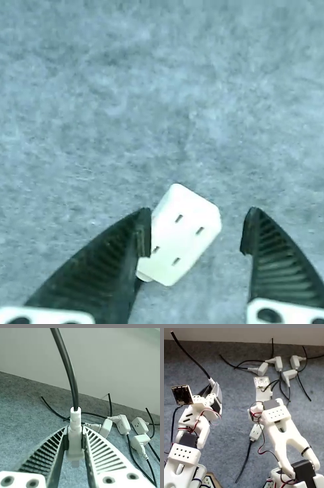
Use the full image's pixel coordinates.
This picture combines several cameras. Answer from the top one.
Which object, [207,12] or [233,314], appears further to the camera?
[233,314]

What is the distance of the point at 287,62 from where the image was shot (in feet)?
0.487

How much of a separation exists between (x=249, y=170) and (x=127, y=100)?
0.241ft

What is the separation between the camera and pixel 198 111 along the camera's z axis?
156 mm

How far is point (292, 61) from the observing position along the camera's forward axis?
148mm

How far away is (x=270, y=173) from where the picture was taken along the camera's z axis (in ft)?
0.524

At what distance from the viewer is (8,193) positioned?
17.3 cm

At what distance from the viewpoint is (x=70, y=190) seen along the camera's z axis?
0.170 metres

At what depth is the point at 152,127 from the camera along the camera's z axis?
160 millimetres

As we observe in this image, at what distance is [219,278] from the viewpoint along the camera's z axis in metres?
0.174

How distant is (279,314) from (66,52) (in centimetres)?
14.5

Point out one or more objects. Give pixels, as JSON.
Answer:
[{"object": "white outlet socket", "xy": [179, 244]}]

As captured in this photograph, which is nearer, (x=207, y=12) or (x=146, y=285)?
(x=207, y=12)

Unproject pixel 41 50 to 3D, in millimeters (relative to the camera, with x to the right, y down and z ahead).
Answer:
(-60, -56, 156)

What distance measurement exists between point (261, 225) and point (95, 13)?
125mm

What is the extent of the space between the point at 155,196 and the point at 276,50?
9.7cm

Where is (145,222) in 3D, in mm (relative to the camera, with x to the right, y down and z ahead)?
(-6, 23, 117)
